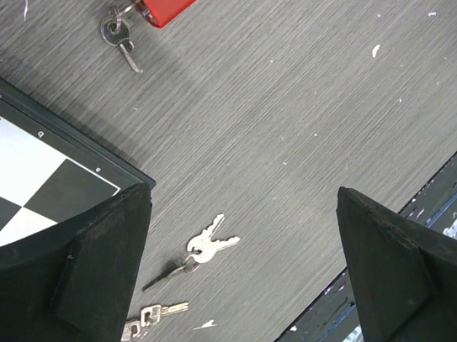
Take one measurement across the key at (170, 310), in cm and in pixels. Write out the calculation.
Real size ≈ 3.9 cm
Opposite edges: (140, 318), (188, 306)
Apparent size = √((188 − 140)² + (318 − 306)²) = 49 px
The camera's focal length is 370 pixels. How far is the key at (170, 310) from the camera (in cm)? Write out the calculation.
Depth = focal length × real size ÷ apparent size = 370 × 3.9 ÷ 49 = 29.4 cm
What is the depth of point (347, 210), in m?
0.133
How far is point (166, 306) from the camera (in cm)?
29.7
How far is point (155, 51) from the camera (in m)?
0.213
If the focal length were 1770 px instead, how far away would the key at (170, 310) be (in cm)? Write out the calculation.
Depth = focal length × real size ÷ apparent size = 1770 × 3.9 ÷ 49 = 140.9 cm
